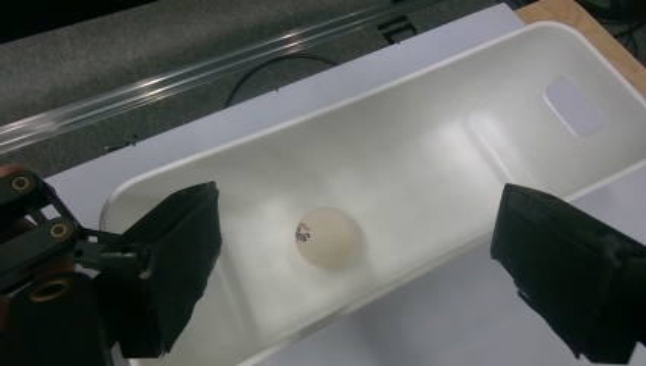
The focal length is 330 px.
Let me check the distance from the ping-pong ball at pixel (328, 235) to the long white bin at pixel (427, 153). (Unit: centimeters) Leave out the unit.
10.5
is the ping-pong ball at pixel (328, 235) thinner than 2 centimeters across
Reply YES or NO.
NO
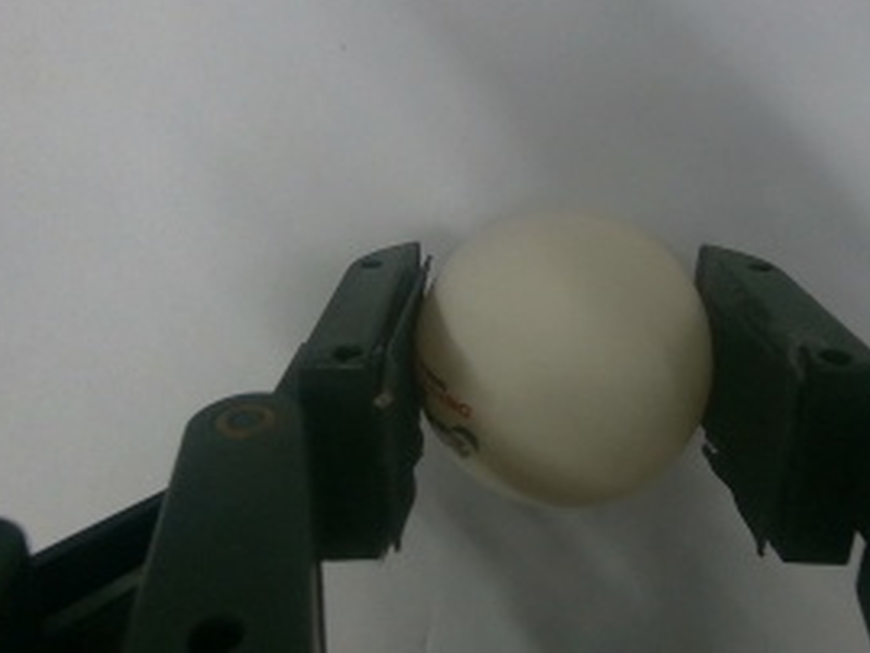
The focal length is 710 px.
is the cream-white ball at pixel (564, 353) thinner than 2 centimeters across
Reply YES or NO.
NO
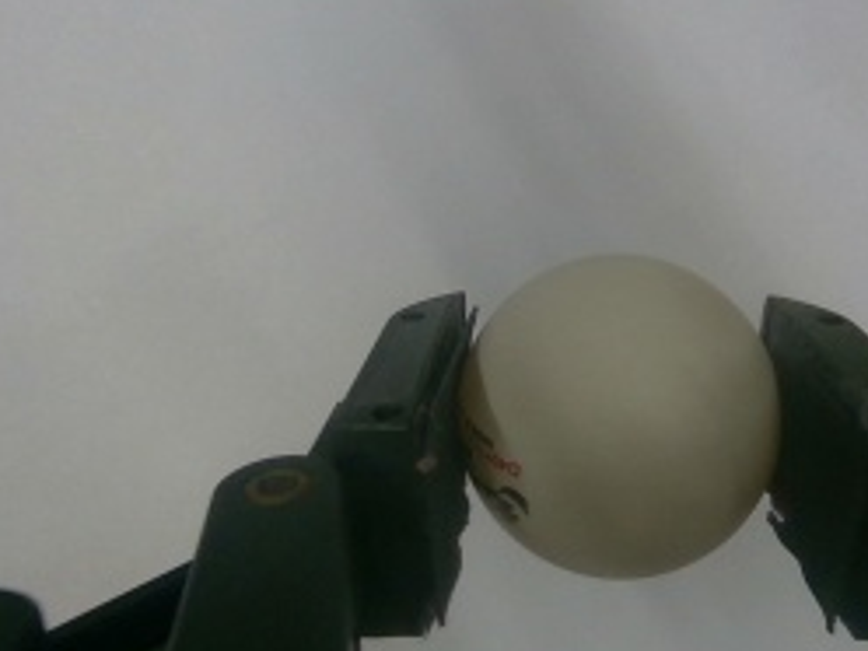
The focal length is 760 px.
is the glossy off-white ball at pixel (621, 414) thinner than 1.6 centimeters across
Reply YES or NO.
NO
